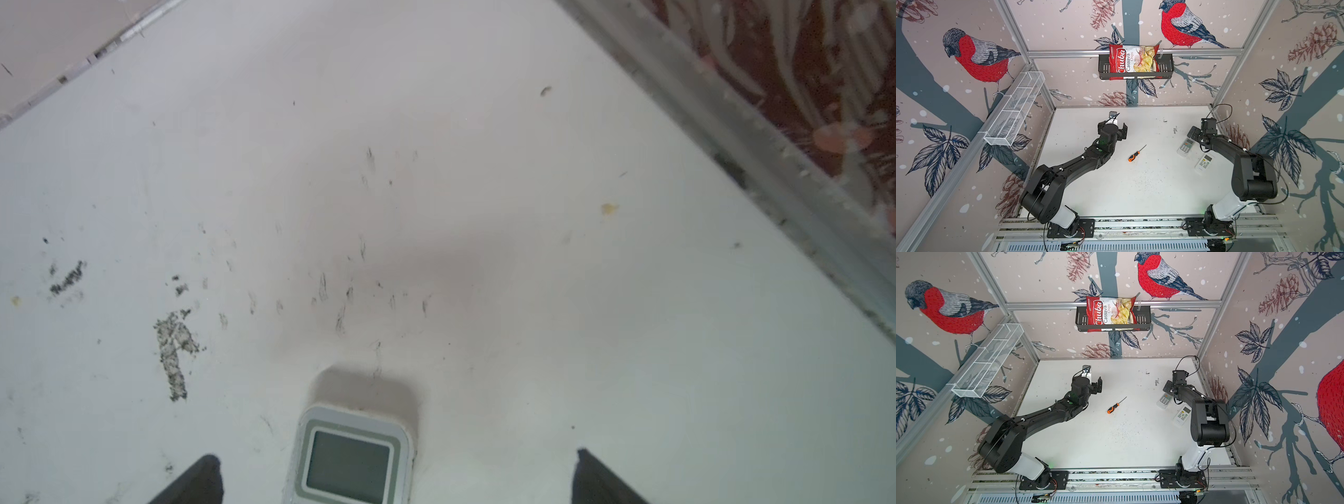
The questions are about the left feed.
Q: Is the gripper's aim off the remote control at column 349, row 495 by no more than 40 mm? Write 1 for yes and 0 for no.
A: 0
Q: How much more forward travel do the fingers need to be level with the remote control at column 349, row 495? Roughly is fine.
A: The remote control at column 349, row 495 is 3 cm ahead.
